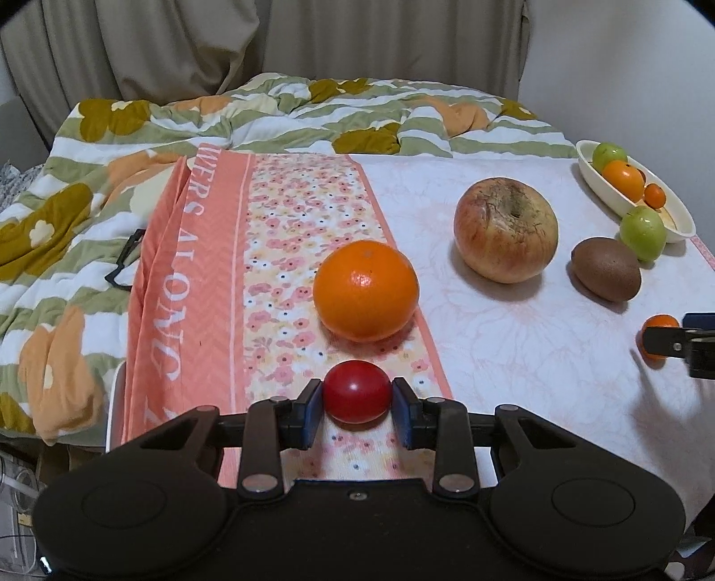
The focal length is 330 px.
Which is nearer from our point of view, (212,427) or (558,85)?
(212,427)

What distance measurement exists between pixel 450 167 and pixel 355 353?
0.234 meters

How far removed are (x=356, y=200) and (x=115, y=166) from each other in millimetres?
715

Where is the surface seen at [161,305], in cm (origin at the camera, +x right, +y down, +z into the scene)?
(-12.9, -0.4, 19.2)

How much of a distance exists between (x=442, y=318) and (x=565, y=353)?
0.088m

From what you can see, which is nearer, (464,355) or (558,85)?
(464,355)

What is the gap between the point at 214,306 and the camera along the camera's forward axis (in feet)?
0.667

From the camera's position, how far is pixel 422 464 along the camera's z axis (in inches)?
5.92

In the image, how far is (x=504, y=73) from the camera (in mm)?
1105

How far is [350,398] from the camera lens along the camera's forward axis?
0.461ft

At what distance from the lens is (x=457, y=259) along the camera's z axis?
0.232 metres

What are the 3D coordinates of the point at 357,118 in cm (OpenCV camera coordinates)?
(-0.1, -51.0, 77.5)

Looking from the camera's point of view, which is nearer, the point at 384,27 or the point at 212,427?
the point at 212,427

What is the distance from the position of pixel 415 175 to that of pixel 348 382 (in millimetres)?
232

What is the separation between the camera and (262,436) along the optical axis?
0.271 ft

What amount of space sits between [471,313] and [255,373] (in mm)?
136

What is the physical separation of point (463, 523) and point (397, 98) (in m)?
1.092

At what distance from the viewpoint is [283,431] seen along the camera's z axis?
105 millimetres

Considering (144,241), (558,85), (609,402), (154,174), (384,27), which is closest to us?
(609,402)

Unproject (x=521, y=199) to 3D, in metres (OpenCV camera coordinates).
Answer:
(0.104, -0.071, 0.186)

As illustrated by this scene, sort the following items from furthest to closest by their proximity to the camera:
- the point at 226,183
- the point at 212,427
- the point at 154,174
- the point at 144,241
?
the point at 154,174 → the point at 226,183 → the point at 144,241 → the point at 212,427

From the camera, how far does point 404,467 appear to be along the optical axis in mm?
150

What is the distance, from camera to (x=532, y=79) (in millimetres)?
1008
